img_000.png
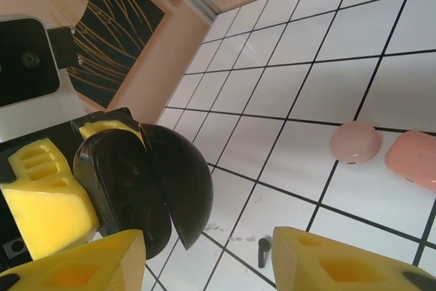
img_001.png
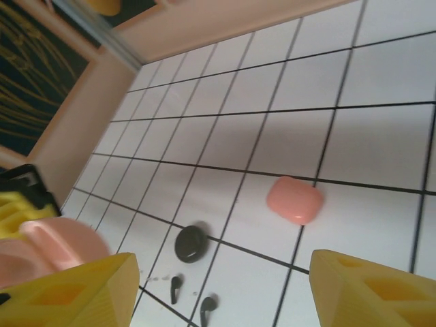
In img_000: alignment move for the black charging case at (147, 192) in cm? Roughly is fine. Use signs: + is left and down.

[+2, -1]

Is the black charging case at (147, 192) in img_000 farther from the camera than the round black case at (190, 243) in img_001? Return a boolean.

false

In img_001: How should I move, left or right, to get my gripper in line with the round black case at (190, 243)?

left

